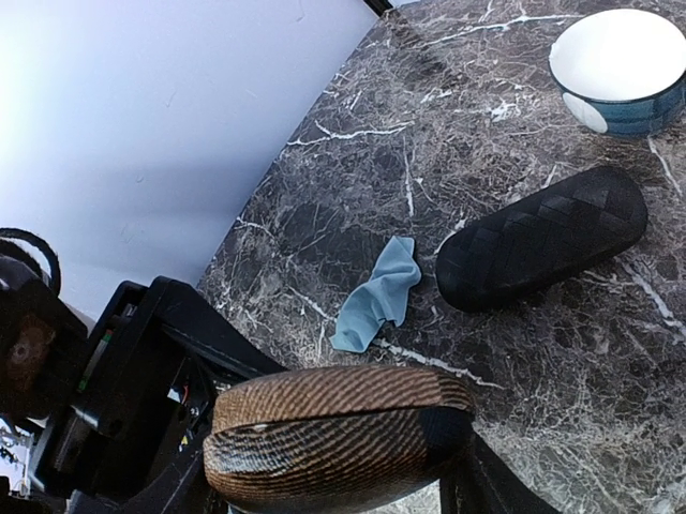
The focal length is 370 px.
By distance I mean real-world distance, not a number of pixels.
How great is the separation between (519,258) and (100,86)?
64.1 cm

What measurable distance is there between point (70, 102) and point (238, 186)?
350mm

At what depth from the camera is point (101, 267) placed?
0.58 m

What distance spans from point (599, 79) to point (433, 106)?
0.23 meters

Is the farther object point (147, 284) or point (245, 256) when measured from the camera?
point (147, 284)

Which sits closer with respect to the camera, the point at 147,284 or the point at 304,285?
the point at 304,285

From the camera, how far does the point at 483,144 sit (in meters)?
0.32

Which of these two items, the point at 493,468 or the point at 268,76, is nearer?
the point at 493,468

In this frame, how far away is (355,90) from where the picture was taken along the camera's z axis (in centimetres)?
54.3

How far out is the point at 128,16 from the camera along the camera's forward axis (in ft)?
1.50

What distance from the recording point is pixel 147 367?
12.8 centimetres

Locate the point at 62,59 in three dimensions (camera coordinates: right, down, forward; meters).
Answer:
(-0.445, -0.327, 0.430)

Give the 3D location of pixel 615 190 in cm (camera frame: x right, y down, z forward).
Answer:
(17.7, -4.3, 18.1)

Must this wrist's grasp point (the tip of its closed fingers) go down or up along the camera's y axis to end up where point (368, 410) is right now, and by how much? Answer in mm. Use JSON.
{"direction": "up", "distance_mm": 24}

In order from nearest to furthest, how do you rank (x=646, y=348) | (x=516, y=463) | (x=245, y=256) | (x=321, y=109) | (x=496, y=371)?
(x=646, y=348) → (x=516, y=463) → (x=496, y=371) → (x=245, y=256) → (x=321, y=109)

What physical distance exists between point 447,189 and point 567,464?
25.2 cm

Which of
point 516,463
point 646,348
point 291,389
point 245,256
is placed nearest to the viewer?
point 291,389

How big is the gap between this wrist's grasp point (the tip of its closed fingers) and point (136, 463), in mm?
88

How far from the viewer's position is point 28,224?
1.608 ft

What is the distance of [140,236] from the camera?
1.982ft

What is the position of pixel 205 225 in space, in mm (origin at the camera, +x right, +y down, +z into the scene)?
(-238, -61, 657)

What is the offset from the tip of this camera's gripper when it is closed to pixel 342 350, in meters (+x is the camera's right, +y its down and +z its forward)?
(0.008, 0.035, 0.244)

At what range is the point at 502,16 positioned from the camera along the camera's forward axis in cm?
37.1

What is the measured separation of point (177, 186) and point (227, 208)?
10.5 centimetres

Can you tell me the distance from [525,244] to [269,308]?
32.0 centimetres

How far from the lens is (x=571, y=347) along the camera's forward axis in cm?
19.7

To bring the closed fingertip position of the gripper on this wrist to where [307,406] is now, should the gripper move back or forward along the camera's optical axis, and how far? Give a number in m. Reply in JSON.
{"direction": "back", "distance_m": 0.029}
